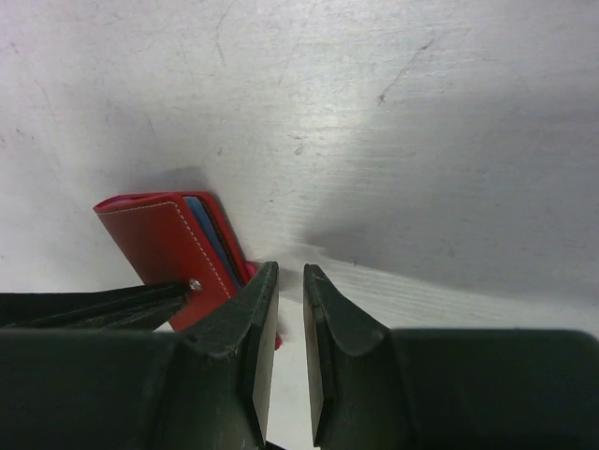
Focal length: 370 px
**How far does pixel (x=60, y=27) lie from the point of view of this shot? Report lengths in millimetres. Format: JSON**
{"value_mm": 151}

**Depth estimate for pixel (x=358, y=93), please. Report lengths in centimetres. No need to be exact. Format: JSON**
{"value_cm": 11}

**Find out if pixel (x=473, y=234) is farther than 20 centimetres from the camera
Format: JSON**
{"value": false}

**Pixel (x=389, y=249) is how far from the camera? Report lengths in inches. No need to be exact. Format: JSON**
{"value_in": 6}

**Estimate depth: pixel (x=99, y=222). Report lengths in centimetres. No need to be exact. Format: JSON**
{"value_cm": 23}

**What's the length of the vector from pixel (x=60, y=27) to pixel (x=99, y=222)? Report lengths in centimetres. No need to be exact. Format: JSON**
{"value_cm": 11}

